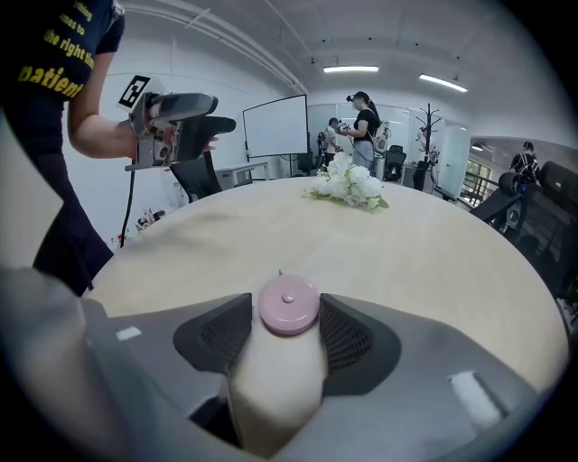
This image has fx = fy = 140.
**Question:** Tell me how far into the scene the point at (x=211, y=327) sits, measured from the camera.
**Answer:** The point at (x=211, y=327) lies at roughly 6.2 centimetres from the camera.

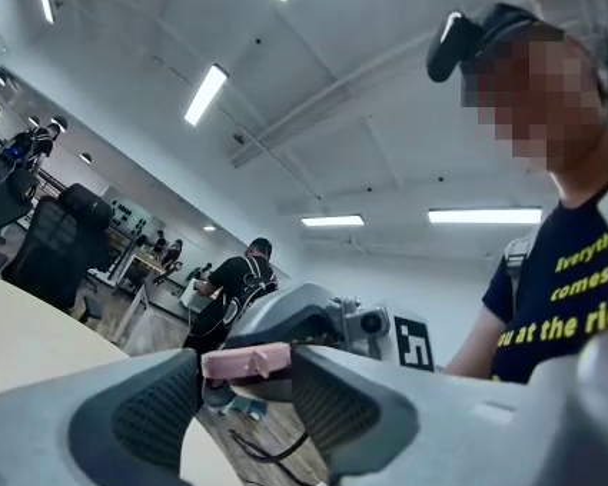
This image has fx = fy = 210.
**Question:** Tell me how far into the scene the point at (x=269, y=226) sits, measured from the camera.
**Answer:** The point at (x=269, y=226) lies at roughly 490.1 centimetres from the camera.

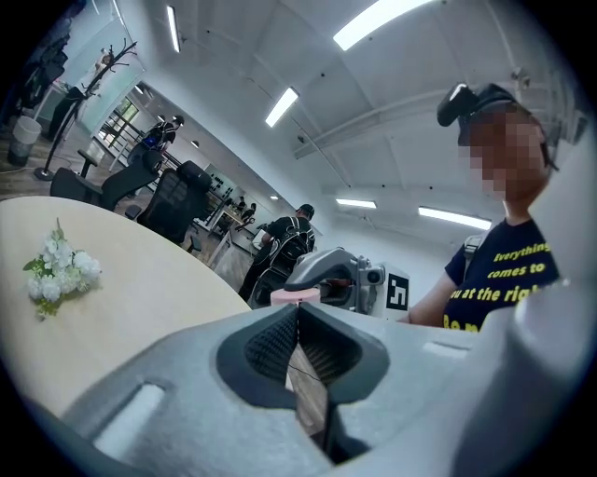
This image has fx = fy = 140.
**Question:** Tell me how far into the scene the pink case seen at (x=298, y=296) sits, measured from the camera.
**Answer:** The pink case seen at (x=298, y=296) lies at roughly 12.2 centimetres from the camera.

